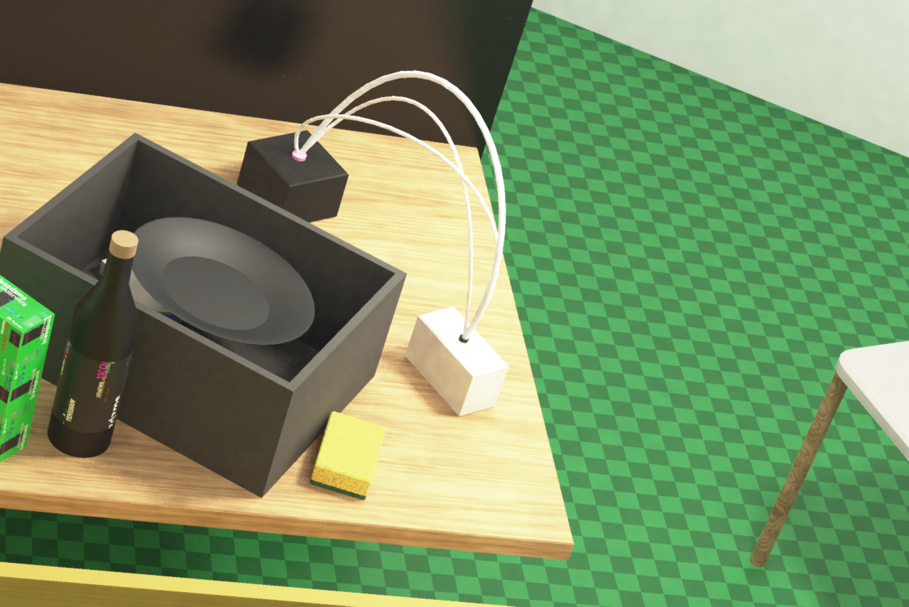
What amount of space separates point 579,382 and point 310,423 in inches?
63.78

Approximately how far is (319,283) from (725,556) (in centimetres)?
139.7

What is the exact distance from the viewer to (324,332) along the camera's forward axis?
3294 mm

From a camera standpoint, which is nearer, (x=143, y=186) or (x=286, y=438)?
(x=286, y=438)

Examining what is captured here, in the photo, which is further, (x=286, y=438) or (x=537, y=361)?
(x=537, y=361)

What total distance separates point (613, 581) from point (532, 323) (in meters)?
0.67

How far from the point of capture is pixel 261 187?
137.91 inches

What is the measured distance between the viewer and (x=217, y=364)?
9.852 feet

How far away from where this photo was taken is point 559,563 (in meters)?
4.29

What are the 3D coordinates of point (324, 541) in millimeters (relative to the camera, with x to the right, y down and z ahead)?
(-210, 386, 4186)

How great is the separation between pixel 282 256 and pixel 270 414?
1.056ft

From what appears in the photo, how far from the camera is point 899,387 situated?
4135mm

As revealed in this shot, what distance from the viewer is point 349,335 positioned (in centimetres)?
308.5

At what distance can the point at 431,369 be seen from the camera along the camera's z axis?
3.31 m

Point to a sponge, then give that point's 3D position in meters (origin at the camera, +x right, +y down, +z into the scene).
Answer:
(348, 455), at (-0.128, 0.184, 3.123)

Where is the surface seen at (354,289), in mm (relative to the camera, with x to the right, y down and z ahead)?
(-125, -17, 3240)

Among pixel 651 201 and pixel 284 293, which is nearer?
pixel 284 293

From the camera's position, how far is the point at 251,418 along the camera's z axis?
3020 mm
